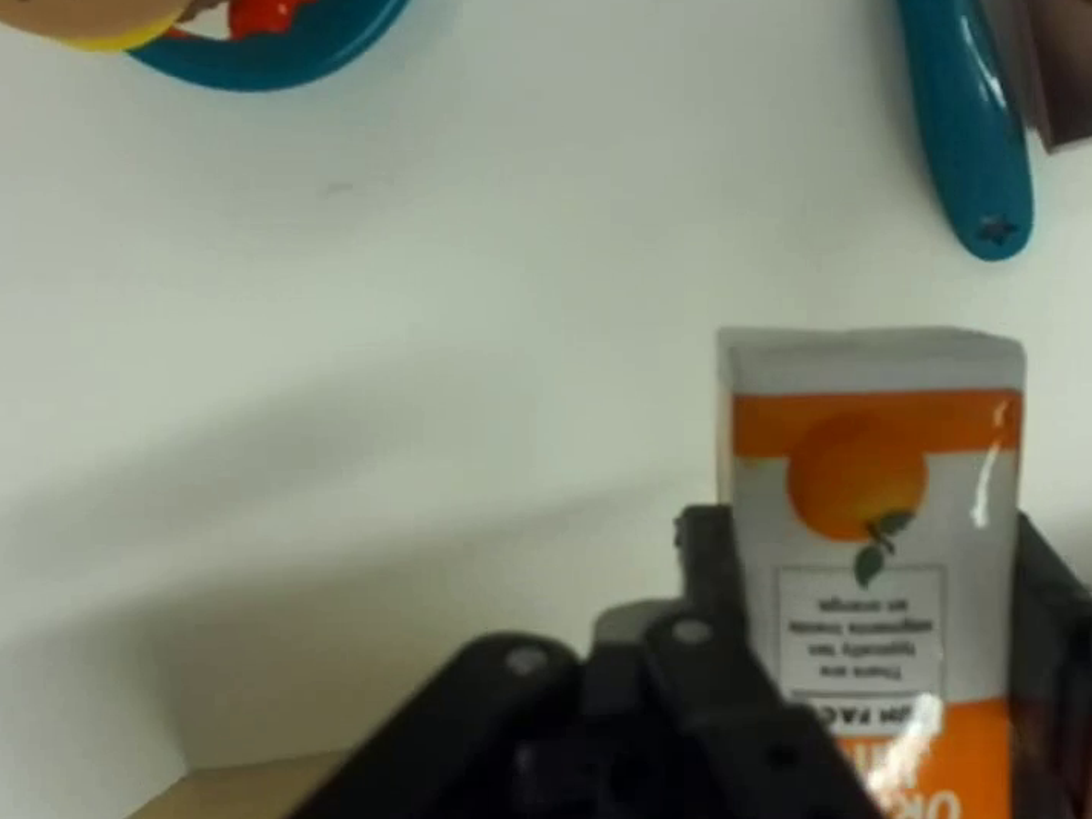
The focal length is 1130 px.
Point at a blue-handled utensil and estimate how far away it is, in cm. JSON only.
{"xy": [973, 128], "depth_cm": 20.3}
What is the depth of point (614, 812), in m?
0.121
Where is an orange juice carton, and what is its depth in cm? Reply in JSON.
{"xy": [876, 411], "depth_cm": 14.7}
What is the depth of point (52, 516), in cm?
30.7
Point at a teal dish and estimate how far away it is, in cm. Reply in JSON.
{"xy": [270, 62], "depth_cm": 22.3}
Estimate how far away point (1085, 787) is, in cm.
12.4
